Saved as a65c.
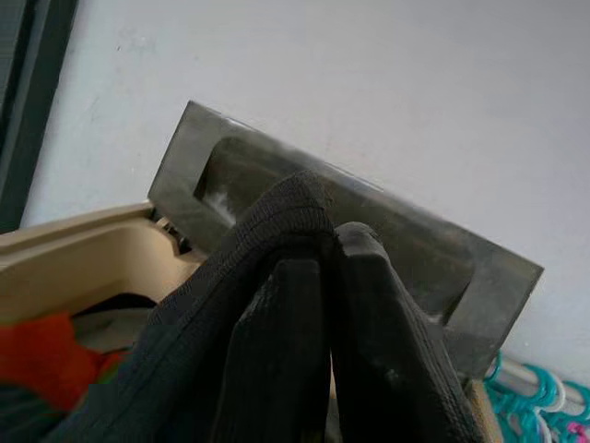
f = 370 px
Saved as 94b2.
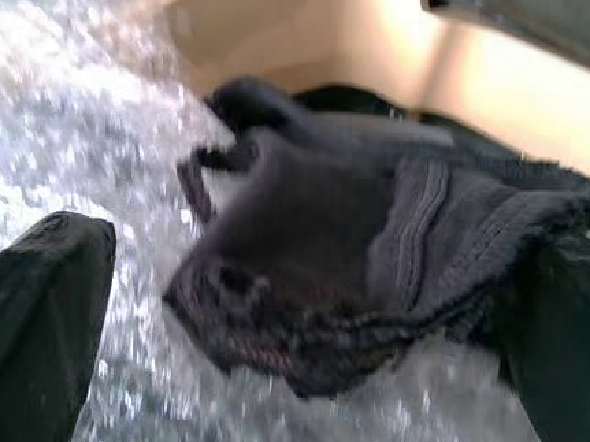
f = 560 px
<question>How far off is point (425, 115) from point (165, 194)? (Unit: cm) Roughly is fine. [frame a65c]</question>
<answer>38</answer>
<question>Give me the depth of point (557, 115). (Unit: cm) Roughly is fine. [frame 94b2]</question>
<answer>39</answer>
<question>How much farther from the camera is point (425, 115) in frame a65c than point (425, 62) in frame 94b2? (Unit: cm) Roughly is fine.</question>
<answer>12</answer>
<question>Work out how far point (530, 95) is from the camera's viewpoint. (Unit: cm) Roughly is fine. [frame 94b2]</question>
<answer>39</answer>
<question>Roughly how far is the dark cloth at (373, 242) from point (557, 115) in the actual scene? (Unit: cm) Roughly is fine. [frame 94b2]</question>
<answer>34</answer>
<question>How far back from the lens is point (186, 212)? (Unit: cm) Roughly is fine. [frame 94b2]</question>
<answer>13</answer>
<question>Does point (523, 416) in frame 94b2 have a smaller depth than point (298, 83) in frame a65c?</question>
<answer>yes</answer>
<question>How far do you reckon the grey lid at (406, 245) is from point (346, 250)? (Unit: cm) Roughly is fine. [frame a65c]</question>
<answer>35</answer>
